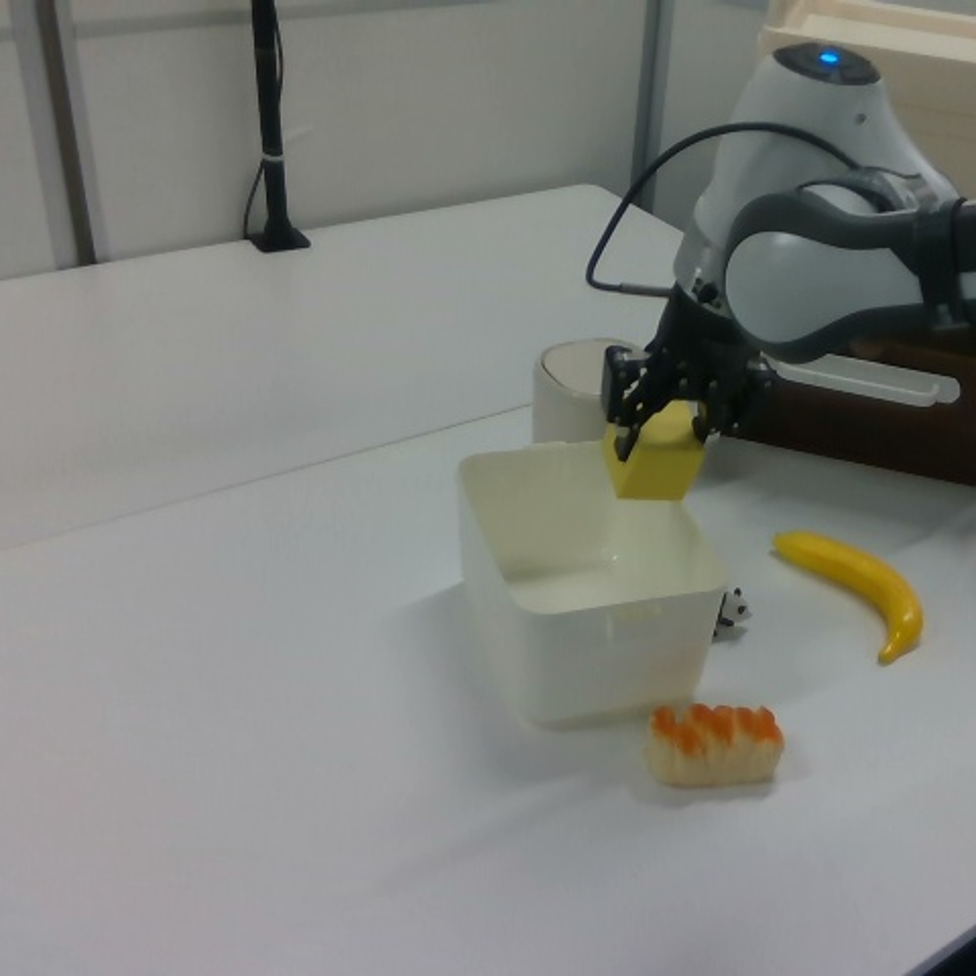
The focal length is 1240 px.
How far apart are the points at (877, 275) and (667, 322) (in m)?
0.25
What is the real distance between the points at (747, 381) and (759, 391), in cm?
1.3
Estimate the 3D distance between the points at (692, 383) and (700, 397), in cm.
1.9
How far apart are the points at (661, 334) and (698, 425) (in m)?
0.12
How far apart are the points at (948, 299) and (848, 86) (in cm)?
17.5
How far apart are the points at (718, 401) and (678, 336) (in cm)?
8.4
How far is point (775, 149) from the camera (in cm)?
78.2
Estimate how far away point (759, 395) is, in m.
0.98
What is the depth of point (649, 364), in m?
0.93
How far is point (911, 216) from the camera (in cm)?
66.7
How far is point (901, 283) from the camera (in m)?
0.68
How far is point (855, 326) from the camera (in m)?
0.71
